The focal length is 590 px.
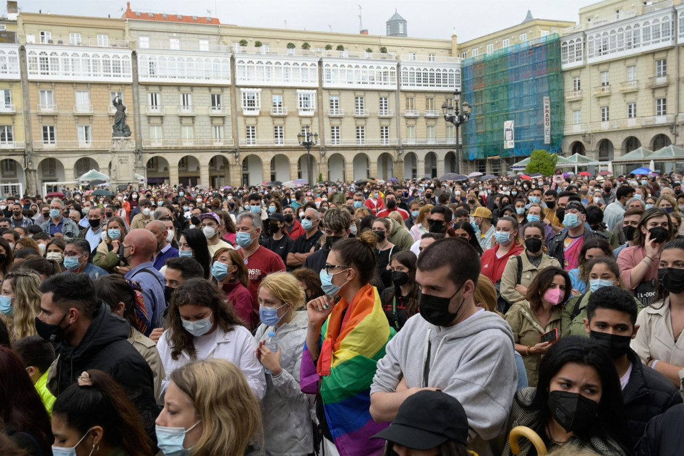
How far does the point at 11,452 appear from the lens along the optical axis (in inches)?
100

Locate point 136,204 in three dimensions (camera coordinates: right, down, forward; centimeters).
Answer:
(-654, -75, 1877)

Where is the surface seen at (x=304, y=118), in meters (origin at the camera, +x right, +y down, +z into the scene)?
(-3.38, -9.93, 53.38)

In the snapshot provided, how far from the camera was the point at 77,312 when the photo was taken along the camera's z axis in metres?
3.71

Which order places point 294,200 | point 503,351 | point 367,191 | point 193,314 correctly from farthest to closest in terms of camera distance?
point 367,191, point 294,200, point 193,314, point 503,351

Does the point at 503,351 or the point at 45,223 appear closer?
the point at 503,351

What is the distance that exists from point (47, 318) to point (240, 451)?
1603 mm

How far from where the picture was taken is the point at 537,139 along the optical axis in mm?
51000

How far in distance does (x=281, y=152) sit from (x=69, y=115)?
17489 millimetres

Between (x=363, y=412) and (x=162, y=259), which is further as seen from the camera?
(x=162, y=259)

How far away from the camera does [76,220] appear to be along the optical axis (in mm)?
12867

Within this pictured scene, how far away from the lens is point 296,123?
53188mm

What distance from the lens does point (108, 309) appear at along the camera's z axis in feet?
12.4

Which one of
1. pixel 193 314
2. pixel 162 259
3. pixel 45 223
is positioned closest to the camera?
pixel 193 314

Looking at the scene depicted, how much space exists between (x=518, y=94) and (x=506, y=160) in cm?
631

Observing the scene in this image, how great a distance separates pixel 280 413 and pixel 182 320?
925 millimetres

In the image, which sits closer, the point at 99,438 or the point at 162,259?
the point at 99,438

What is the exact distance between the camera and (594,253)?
565cm

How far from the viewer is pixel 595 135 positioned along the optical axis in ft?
158

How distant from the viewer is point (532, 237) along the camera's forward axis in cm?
655

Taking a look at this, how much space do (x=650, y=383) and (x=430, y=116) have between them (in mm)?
56870

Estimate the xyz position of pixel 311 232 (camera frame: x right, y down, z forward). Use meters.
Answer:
(-0.47, 0.07, 9.04)

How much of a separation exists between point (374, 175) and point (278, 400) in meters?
53.0
